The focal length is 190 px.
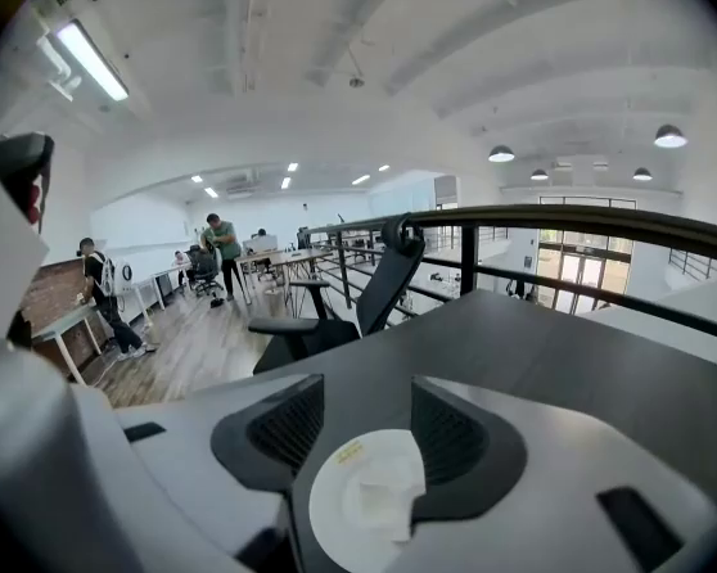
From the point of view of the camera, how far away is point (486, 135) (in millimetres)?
4071

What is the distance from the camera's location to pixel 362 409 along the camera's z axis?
23.7 centimetres

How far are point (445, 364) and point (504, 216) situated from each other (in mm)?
480

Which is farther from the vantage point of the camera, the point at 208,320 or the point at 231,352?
the point at 208,320

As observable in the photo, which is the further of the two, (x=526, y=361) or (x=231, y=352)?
(x=231, y=352)

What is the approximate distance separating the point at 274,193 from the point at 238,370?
23.971ft

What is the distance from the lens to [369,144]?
3367 millimetres

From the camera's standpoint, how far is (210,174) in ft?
8.12

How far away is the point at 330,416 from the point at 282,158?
3.70m

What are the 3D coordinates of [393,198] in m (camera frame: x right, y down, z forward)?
(1.158, -2.936, 6.070)

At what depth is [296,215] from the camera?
7.03 metres

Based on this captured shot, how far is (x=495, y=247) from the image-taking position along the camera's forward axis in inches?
246.81

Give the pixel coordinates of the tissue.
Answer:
(380,496)

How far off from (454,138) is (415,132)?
1382 millimetres

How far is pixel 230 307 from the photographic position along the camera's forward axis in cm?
303.2

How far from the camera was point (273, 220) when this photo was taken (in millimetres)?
7160

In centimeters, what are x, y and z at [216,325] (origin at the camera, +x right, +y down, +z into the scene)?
(-202.2, 55.6, 241.9)

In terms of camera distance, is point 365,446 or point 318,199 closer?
point 365,446
